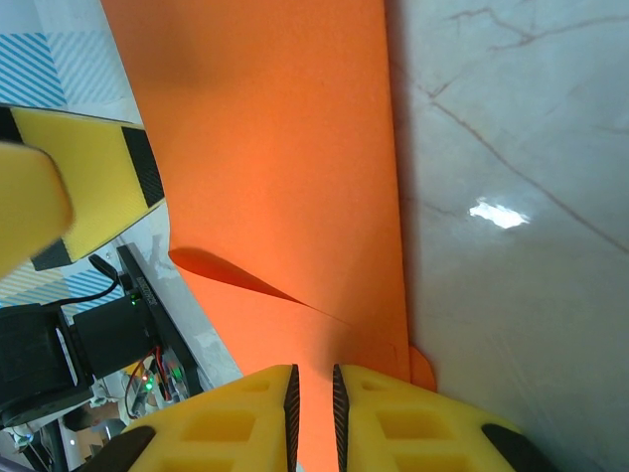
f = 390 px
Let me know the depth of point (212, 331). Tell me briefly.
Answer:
Maybe 215 millimeters.
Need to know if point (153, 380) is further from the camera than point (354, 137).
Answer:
yep
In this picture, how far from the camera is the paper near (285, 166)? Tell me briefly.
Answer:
Maybe 84 millimeters.
